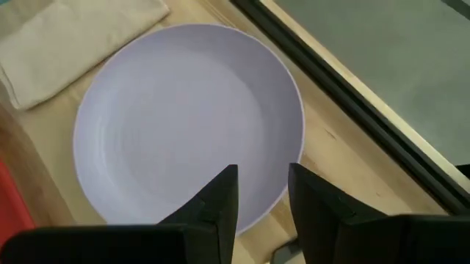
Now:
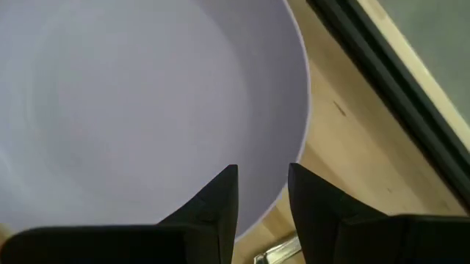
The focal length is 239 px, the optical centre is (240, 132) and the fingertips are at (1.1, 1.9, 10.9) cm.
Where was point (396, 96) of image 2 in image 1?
[368, 123]
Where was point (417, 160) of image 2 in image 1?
[396, 171]
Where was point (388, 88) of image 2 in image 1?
[362, 118]
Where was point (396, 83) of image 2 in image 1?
[369, 116]
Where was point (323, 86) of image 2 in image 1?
[316, 119]
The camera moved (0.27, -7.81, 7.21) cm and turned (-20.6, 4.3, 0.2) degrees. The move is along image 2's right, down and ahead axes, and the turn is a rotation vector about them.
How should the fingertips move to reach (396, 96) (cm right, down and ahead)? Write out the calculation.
In image 1: (368, 123)
Lens distortion: small
Without the rotation = (368, 123) rotated by (20.6, -4.3, -0.2) degrees = (355, 33)
Shift in y = 33 - 96 = -63 px
Pixels from centre = 33 - 132 = -99 px
Depth = (focal length · move down - pixels from centre · move ahead) / shift = (239 · (-7.81) - (-99) · 7.21) / (-63) = (-1866.59 - (-713.79)) / (-63) = -1152.8 / (-63) = 18.3 cm
Right of the camera = (x - centre x) · depth / focal length = (396 - 240) · 18.3 / 239 = 11.9 cm
Down from the camera = (y - centre y) · depth / focal length = (96 - 132) · 18.3 / 239 = -2.8 cm
From the fingertips = (right, down, depth) - fingertips = (11.9, -2.8, 18.3) - (1.1, 1.9, 10.9) = (10.8, -4.7, 7.4) cm
Between the fingers? no
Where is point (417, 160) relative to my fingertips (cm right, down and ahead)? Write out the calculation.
In image 1: (396, 171)
Lens distortion: small
Without the rotation = (396, 171) rotated by (20.6, -4.3, -0.2) degrees = (372, 84)
Shift in y = 84 - 160 = -76 px
Pixels from centre = 84 - 132 = -48 px
Depth = (focal length · move down - pixels from centre · move ahead) / shift = (239 · (-7.81) - (-48) · 7.21) / (-76) = (-1866.59 - (-346.08)) / (-76) = -1520.51 / (-76) = 20.0 cm
Right of the camera ≈ 15.0 cm
Down from the camera ≈ 2.3 cm
From the fingertips = (right, down, depth) - fingertips = (15.0, 2.3, 20.0) - (1.1, 1.9, 10.9) = (13.9, 0.4, 9.1) cm
Between the fingers? no
